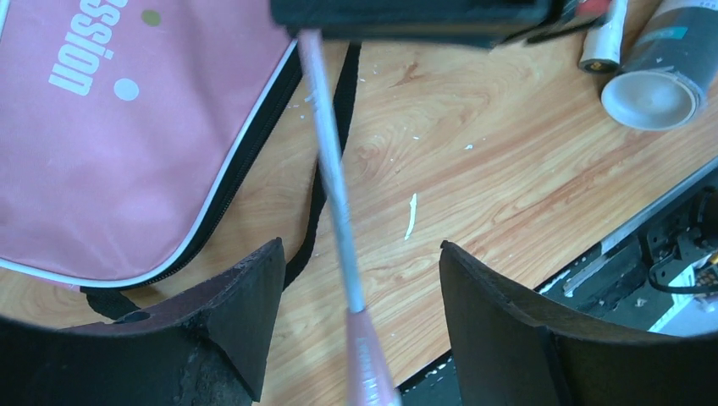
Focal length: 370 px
Robot, how far are your fingertips from the shaft seen at <333, 169>, in centimeters? -> The gap is 3.6 cm.
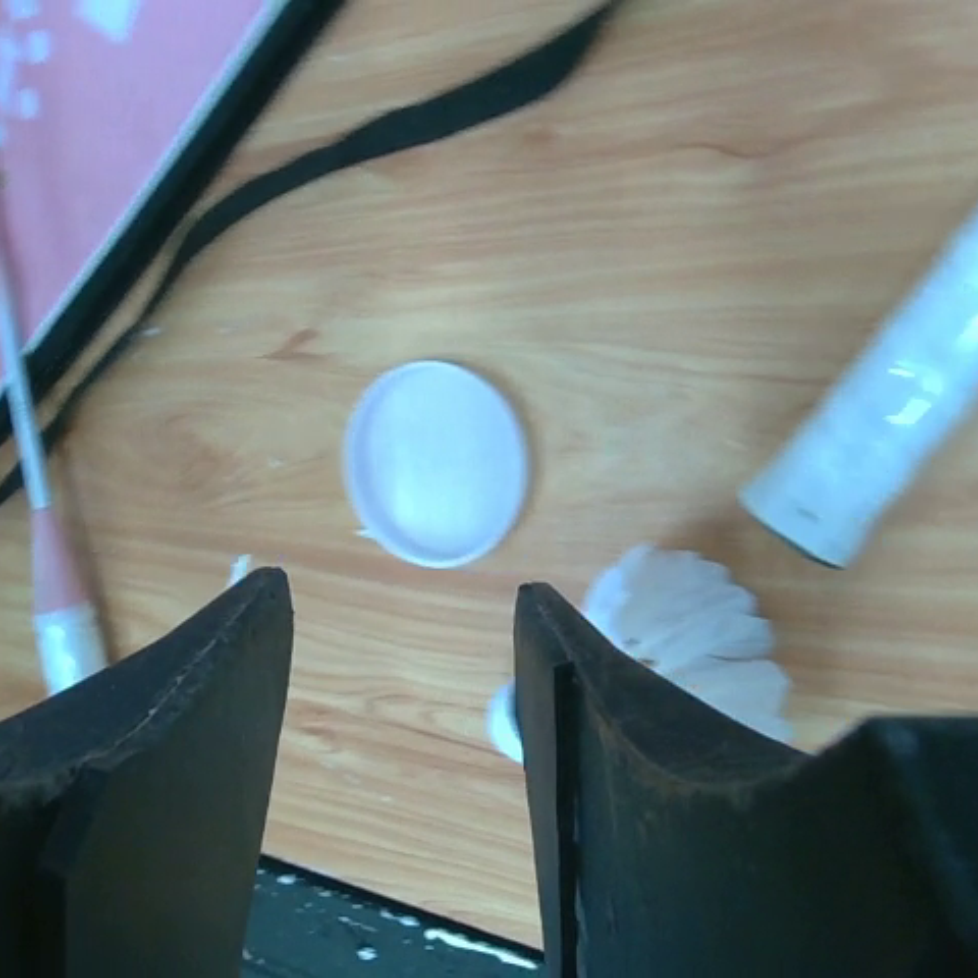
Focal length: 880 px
Robot, how far are your fingertips from the white lid, in centimeters? -> The gap is 13.8 cm.
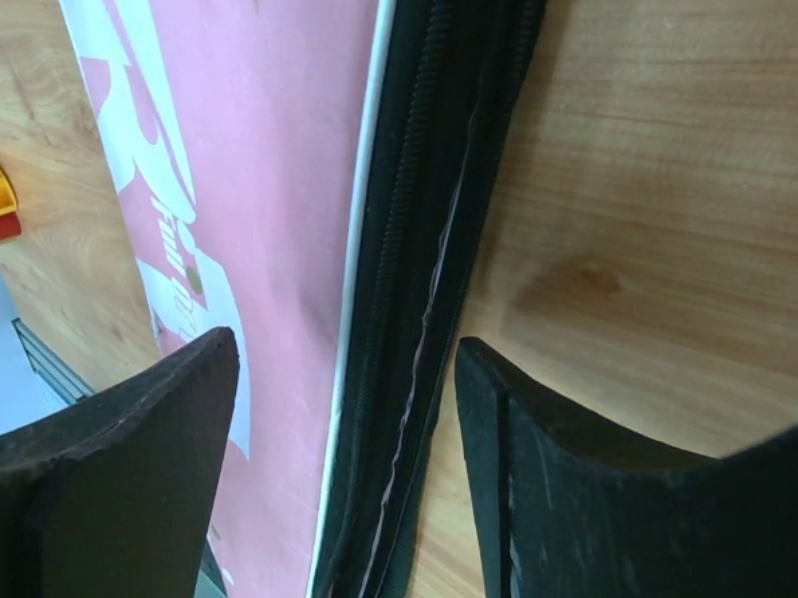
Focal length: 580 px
Robot, how far are your fingertips from the racket bag seen at <274, 156>, in centimeters? -> The gap is 5.0 cm.
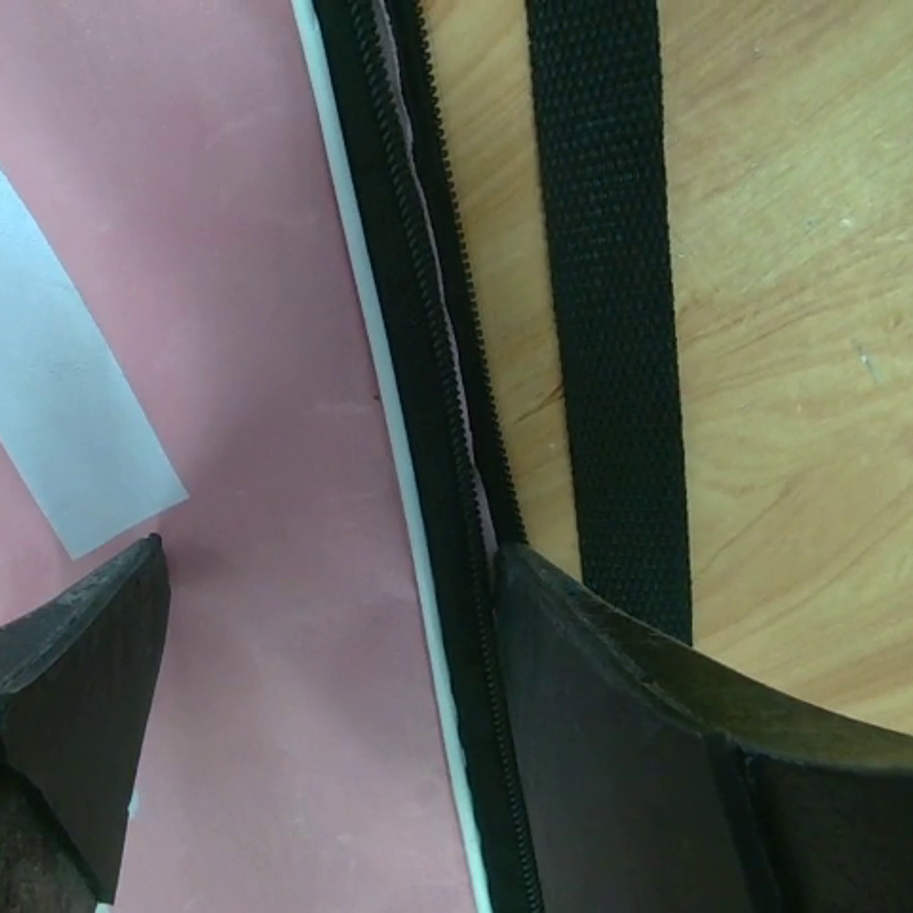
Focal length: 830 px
Robot, how far are your fingertips from the pink cloth seen at <261, 476>, in centimeters? -> The gap is 2.0 cm.
